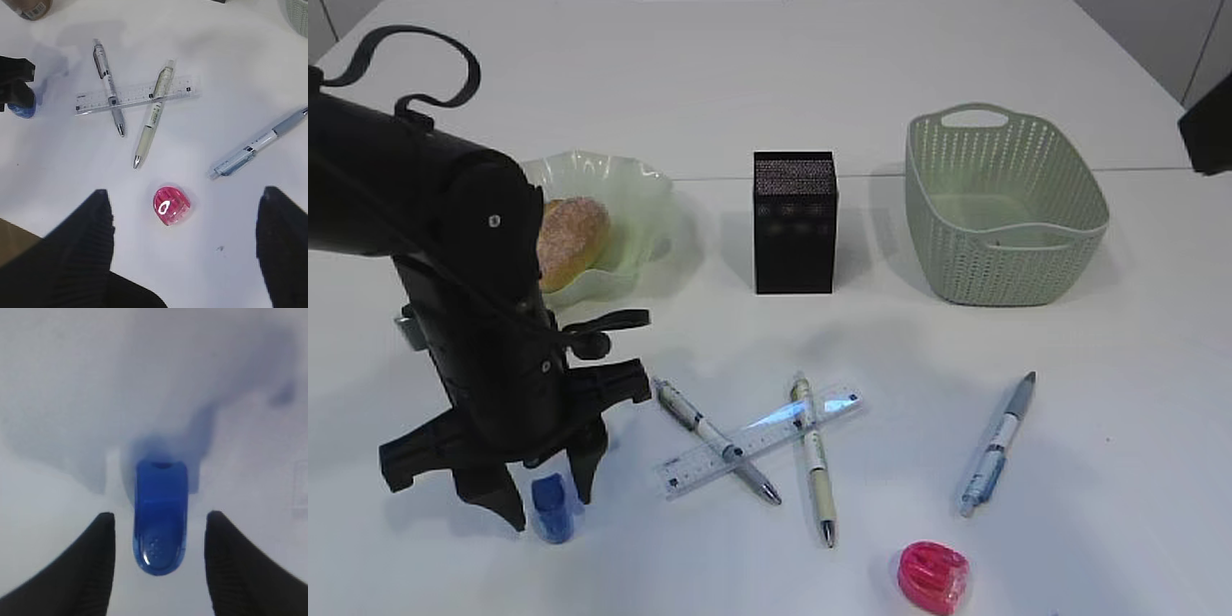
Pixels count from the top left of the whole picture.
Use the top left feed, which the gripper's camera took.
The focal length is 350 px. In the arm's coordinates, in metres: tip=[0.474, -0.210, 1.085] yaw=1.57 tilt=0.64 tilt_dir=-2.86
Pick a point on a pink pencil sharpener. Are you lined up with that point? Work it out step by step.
Pink pencil sharpener: pixel (170, 205)
Where the gripper would land, going straight down: (230, 191)
Error right in the picture ≈ -0.068 m
Error up in the picture ≈ -0.015 m
Picture right, in the arm's axes = (cos(yaw), sin(yaw)) = (cos(1.57), sin(1.57)) = (0.001, 1.000)
Picture up, in the arm's axes = (-sin(yaw), cos(yaw)) = (-1.000, 0.001)
Move = error right · picture right + error up · picture up = -0.068 · (0.001, 1.000) + (-0.015) · (-1.000, 0.001) = (0.015, -0.068) m
Goal = tip + move = (0.474, -0.210) + (0.015, -0.068) = (0.489, -0.278) m
Distance to move = √(0.015² + (-0.068)²) = 0.070 m
Lined up (within 0.02 m)? 0.070 ≥ 0.02, so no
